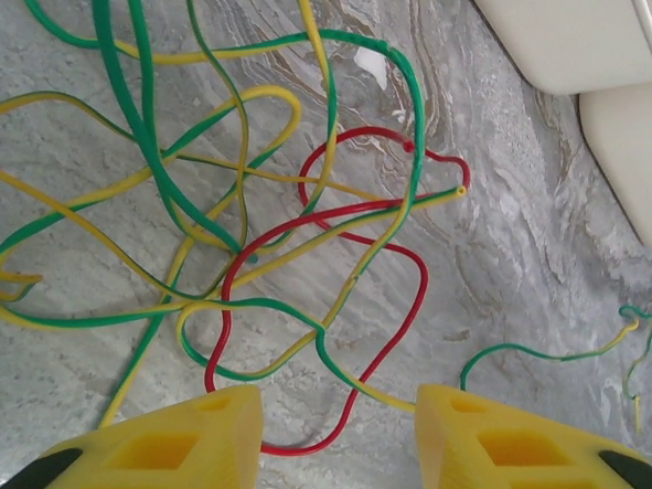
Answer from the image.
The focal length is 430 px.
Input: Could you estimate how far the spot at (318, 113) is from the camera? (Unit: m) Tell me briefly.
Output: Seen from the camera, the spot at (318, 113) lies at a depth of 0.178 metres.
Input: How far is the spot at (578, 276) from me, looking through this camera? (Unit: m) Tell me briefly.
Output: The spot at (578, 276) is at a depth of 0.336 metres.
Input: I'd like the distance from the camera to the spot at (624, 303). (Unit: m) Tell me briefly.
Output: The distance between the lens and the spot at (624, 303) is 0.400 metres.
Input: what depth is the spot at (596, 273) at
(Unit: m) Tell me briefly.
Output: The spot at (596, 273) appears at a camera distance of 0.358 metres.
